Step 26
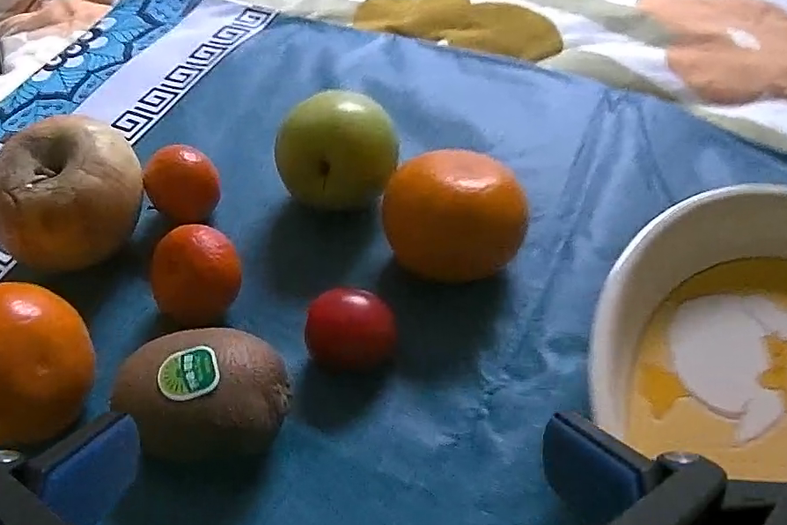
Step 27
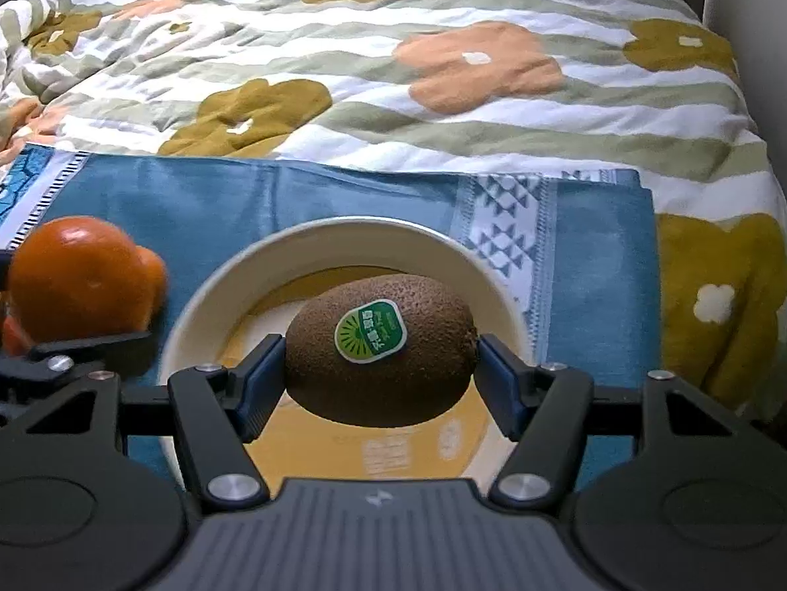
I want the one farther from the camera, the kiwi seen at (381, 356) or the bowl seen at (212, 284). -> The bowl.
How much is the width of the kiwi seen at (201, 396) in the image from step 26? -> 4.4 cm.
